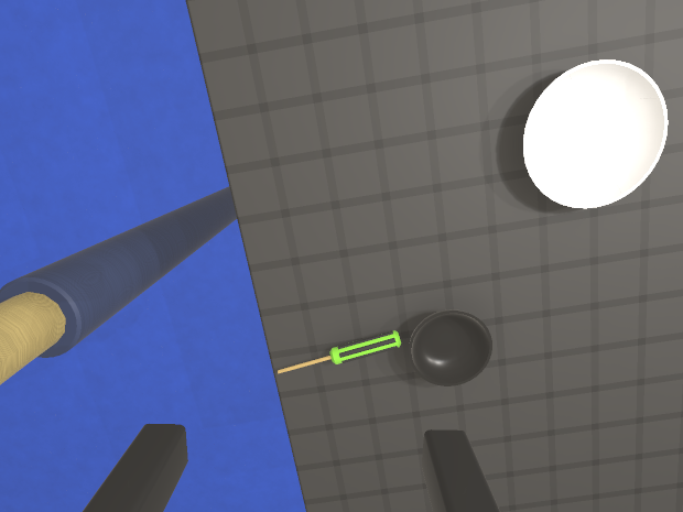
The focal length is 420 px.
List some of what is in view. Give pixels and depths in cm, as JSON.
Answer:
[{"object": "bowl", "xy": [450, 348], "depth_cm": 46.0}, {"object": "screwdriver", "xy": [357, 349], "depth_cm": 44.4}]

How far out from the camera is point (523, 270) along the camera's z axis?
0.44 metres

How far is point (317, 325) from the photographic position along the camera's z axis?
45.7 cm

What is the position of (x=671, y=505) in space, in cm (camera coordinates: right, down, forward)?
(40.8, 31.0, 52.4)

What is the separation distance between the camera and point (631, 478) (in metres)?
0.51

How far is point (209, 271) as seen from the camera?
1.43 metres

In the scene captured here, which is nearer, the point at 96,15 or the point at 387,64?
the point at 387,64

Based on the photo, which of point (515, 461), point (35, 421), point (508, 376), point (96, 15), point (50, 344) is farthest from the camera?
point (35, 421)

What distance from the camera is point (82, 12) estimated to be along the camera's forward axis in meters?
1.22

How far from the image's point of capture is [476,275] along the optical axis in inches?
17.42

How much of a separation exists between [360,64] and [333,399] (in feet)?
1.16

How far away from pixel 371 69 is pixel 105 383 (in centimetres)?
159.5

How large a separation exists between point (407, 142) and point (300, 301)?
0.639ft

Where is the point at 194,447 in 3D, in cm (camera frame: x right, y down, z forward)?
(-56.4, 73.6, 162.2)

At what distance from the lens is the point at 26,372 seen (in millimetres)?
1532

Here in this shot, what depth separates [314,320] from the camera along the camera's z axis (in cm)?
45.5

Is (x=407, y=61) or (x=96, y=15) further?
(x=96, y=15)

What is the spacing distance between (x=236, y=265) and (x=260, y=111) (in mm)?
1080
